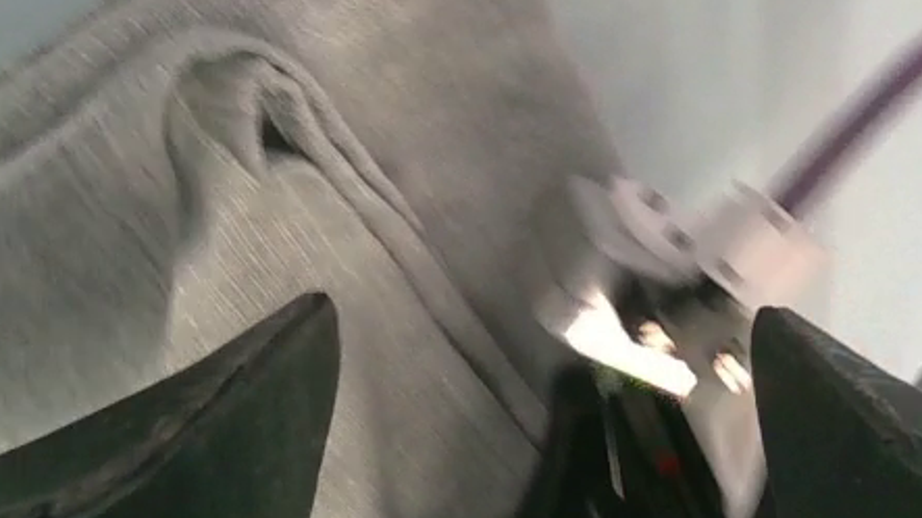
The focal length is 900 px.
Operator: What is the projected distance from the fingertips to the cloth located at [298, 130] along the approach direction? I need it in cm.
Robot: 3.9 cm
Operator: How far should the hand move laterally to line up with the cloth? I need it in cm.
Robot: left: 4.6 cm
